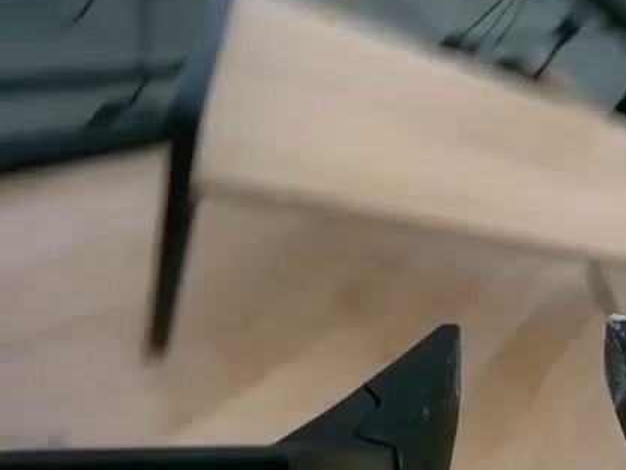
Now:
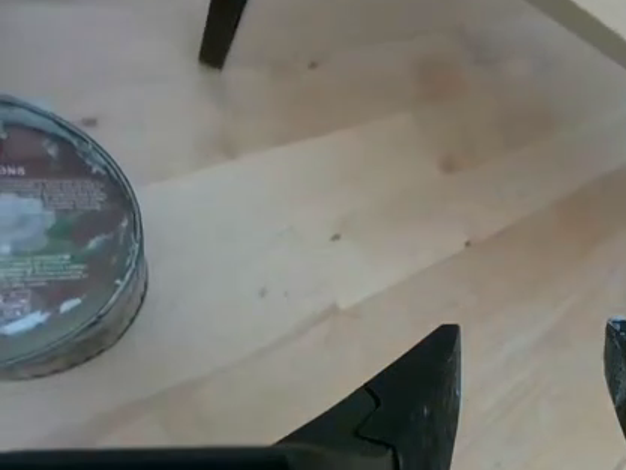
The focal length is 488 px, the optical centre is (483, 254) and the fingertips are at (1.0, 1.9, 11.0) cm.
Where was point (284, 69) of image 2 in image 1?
[223, 334]
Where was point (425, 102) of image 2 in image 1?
[349, 317]
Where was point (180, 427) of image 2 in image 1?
out of view
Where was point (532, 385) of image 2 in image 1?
out of view
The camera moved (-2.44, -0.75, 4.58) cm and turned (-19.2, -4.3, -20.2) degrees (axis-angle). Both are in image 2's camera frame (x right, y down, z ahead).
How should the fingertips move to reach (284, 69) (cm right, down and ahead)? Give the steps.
Same point in image 1: (223, 334)
Lens distortion: small, but there's too little parallax to triangulate reliably
Depth by eye ~ 26.4 cm
Right of the camera ~ -10.9 cm
Down from the camera ~ -10.1 cm
From the fingertips = (right, down, depth) - fingertips = (-10.9, -10.1, 26.4) - (1.0, 1.9, 11.0) = (-11.9, -12.0, 15.4) cm
Is that point where the fingertips would close? no
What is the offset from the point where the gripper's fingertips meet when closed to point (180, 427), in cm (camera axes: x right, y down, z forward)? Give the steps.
Same point in image 1: out of view, so can't triangulate
Depth by eye ~ 20.7 cm
Right of the camera ~ -13.0 cm
Down from the camera ~ 7.4 cm
From the fingertips = (right, down, depth) - fingertips = (-13.0, 7.4, 20.7) - (1.0, 1.9, 11.0) = (-14.0, 5.5, 9.7) cm
Is that point where the fingertips would close? no
